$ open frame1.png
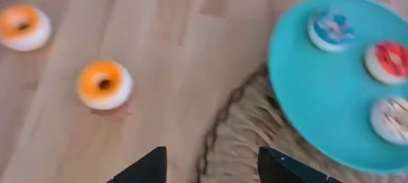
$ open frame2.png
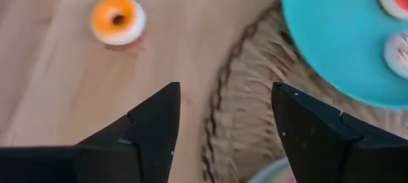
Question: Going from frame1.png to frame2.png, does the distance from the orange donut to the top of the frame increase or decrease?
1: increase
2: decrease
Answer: 2

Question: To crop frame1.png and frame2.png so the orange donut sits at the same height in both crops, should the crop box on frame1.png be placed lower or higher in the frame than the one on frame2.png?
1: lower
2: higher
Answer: 1

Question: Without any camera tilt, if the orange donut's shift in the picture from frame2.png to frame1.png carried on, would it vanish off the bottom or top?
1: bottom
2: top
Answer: 1

